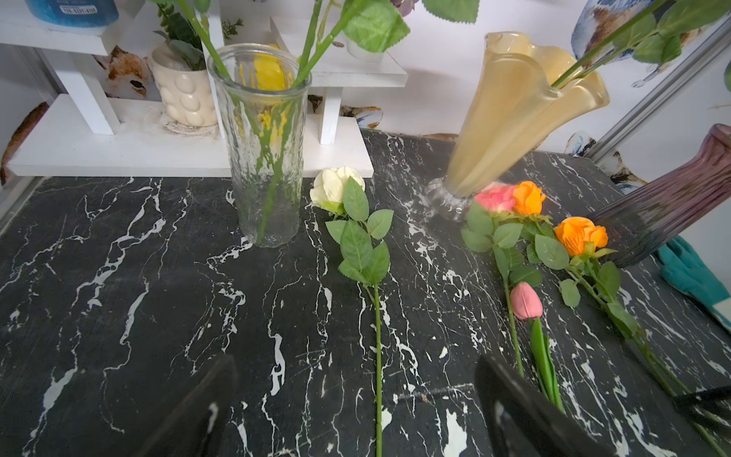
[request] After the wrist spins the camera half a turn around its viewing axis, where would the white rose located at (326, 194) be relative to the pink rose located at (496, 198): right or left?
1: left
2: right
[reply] 2
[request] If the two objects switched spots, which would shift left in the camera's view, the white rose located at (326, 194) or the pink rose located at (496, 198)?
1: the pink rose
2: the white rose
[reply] 1
